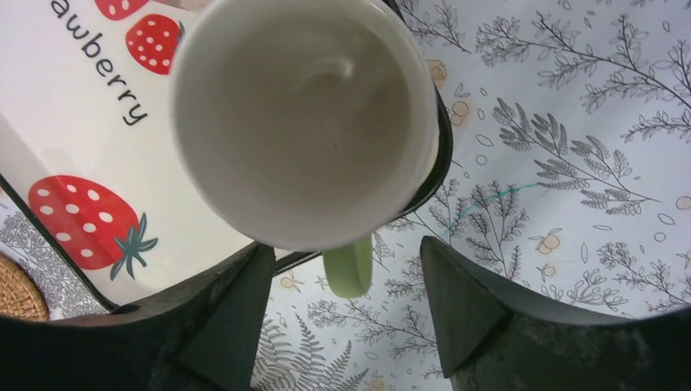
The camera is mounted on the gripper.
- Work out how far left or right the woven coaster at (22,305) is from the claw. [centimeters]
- 25.4 centimeters to the left.
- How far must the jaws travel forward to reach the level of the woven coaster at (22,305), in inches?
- 1.2 inches.
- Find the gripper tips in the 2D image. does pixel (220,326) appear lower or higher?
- Lower.
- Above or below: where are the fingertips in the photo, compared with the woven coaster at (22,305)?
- Above.
